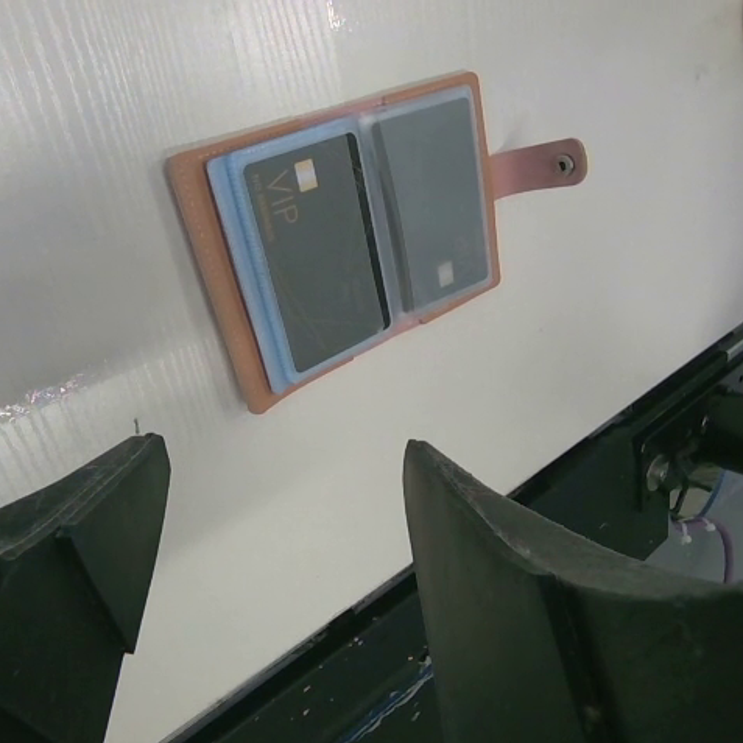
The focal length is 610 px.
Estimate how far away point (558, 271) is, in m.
0.351
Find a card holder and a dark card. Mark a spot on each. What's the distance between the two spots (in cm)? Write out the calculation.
Card holder: pixel (343, 225), depth ≈ 25.2 cm
Dark card: pixel (307, 190), depth ≈ 23.9 cm
Difference in the image plane ≈ 1.8 cm
Depth difference = 25.2 - 23.9 = 1.3 cm
Distance = √(difference in the image plane² + depth difference²) = √(1.8² + 1.3²) = 2.2 cm
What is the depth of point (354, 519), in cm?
30.7
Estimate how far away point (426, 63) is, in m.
0.265
